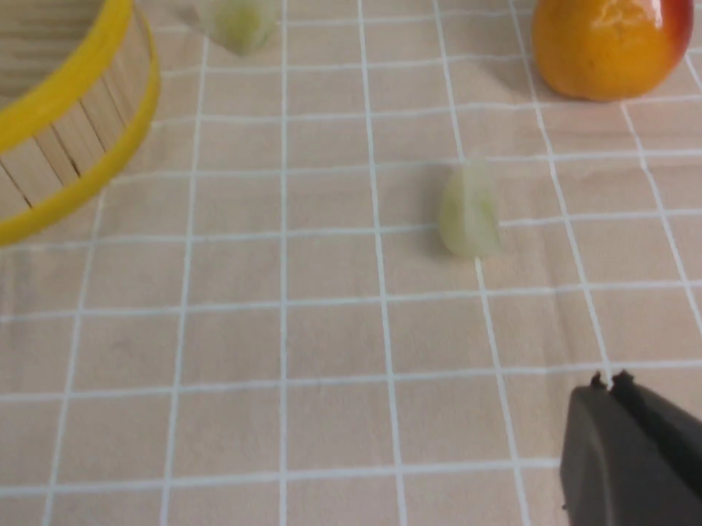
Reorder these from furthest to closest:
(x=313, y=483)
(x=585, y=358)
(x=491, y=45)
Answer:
(x=491, y=45)
(x=585, y=358)
(x=313, y=483)

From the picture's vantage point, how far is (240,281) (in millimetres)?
323

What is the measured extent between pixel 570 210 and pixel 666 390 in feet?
0.331

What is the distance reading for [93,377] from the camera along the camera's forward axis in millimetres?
298

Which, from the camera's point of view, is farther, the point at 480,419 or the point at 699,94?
the point at 699,94

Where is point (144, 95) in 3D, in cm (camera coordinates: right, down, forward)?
(-11.4, -9.3, 37.0)

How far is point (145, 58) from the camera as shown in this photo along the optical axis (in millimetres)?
369

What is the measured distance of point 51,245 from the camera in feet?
1.107

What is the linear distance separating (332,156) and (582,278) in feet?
0.477

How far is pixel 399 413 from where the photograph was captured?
28.4cm

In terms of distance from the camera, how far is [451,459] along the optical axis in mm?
273

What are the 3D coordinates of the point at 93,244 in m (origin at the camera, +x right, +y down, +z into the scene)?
(-0.130, -0.009, 0.337)

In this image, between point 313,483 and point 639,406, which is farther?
point 313,483

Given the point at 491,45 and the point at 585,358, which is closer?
the point at 585,358

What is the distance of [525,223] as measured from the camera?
33.6 cm

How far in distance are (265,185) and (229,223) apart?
3.0 cm

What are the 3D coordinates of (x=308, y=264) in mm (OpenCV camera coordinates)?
(-21, 1, 327)

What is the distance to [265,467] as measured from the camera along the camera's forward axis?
0.274 meters

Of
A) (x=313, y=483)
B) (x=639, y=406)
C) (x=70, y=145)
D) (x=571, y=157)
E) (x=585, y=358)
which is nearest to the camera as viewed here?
(x=639, y=406)

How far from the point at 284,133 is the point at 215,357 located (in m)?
0.140

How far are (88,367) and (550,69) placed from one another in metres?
0.284

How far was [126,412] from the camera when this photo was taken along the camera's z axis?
28.9 cm
